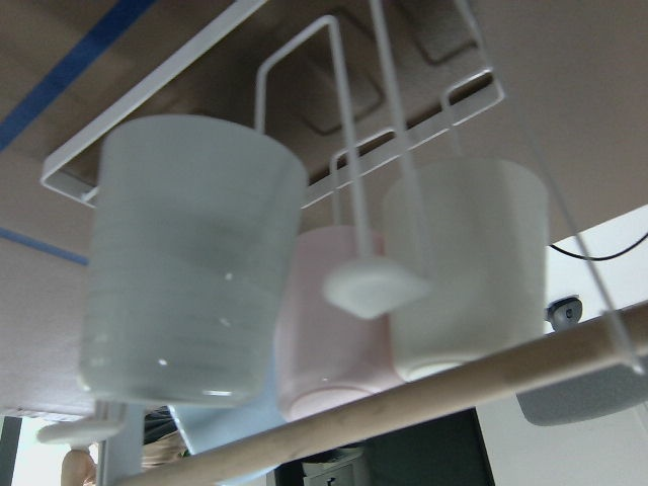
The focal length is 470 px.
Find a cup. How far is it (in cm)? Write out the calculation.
Location: (196, 217)
Opposite edges: (177, 402), (209, 118)
Size in the image = √((209 − 177)² + (402 − 118)²) = 286 px
Actual size ≈ 8.8 cm
Distance from the camera = focal length × actual size ÷ size in the image = 470 × 8.8 ÷ 286 = 14.5 cm
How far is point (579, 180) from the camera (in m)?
0.37
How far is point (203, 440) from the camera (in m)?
0.24
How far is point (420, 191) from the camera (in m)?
0.20
